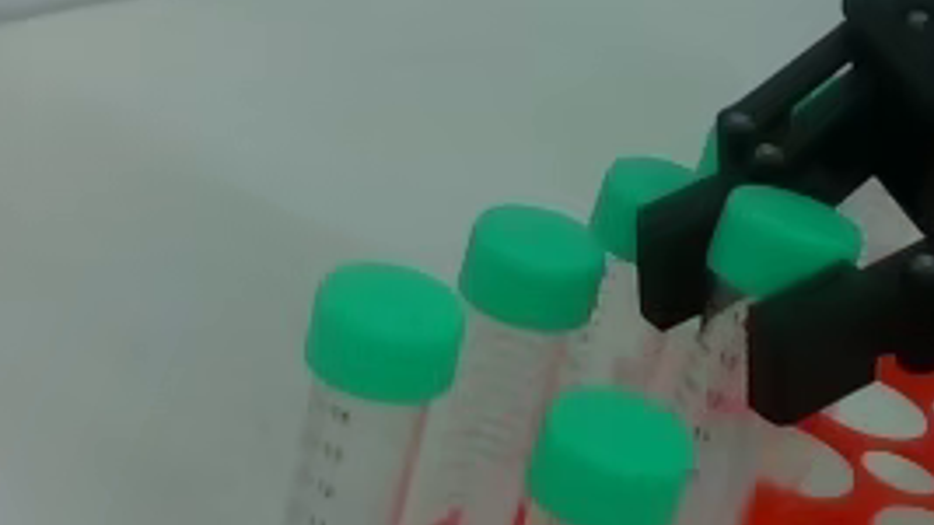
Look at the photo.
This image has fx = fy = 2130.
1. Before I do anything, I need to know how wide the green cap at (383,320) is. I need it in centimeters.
Somewhere near 1.9cm.
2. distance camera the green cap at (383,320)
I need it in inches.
It's 11.0in away.
